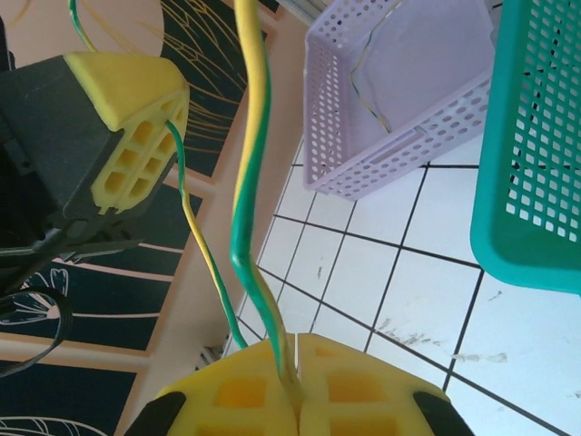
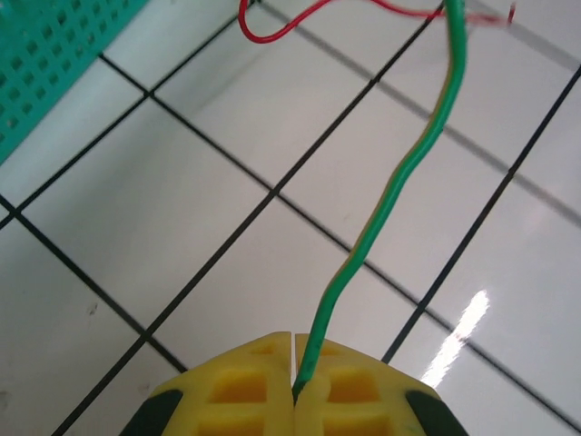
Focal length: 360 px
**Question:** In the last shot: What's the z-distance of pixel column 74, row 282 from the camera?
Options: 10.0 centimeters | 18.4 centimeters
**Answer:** 18.4 centimeters

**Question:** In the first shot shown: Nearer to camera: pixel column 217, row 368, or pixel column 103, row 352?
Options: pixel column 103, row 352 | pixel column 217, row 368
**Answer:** pixel column 217, row 368

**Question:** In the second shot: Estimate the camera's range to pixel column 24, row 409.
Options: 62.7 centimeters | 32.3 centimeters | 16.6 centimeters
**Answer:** 16.6 centimeters

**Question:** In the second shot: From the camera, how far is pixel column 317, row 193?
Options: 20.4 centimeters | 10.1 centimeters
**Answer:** 20.4 centimeters

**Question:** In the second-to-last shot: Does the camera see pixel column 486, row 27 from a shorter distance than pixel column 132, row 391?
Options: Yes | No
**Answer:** Yes

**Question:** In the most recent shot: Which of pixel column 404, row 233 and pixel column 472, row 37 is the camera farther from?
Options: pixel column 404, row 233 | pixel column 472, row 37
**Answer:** pixel column 472, row 37

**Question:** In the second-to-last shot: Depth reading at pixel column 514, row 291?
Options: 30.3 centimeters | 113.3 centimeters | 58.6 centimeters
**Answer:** 30.3 centimeters

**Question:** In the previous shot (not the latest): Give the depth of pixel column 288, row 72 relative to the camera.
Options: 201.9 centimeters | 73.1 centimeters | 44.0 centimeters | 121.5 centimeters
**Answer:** 73.1 centimeters

